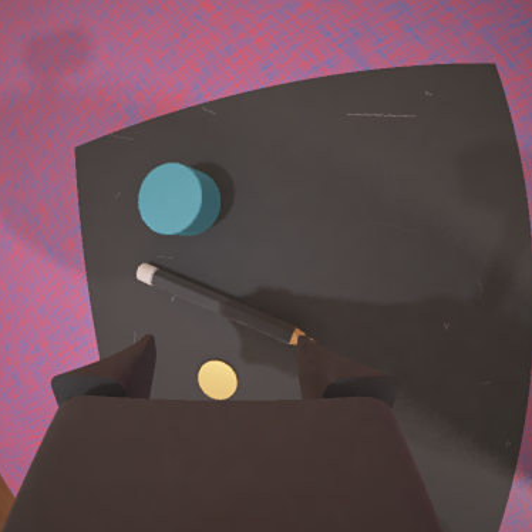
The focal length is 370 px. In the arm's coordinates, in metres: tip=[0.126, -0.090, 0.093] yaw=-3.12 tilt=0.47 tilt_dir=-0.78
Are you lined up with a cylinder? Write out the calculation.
Cylinder: pixel (178, 199)
Going straight down, the gripper lands at: (251, 327)
Gap right in the image: about -0.031 m
Gap up in the image: about 0.064 m
Image right, in the arm's axes = (cos(yaw), sin(yaw)) = (cos(-3.12), sin(-3.12)) = (-1.000, -0.022)
Image up, in the arm's axes = (-sin(yaw), cos(yaw)) = (0.022, -1.000)
Move = gap right * image right + gap up * image up = -0.031 * (-1.000, -0.022) + 0.064 * (0.022, -1.000) = (0.032, -0.063) m
Target = tip + move = (0.126, -0.090) + (0.032, -0.063) = (0.158, -0.153) m
Distance to move = sqrt(0.032^2 + (-0.063)^2) = 0.071 m
Lined up (within 0.02 m)? 0.071 >= 0.02, so no
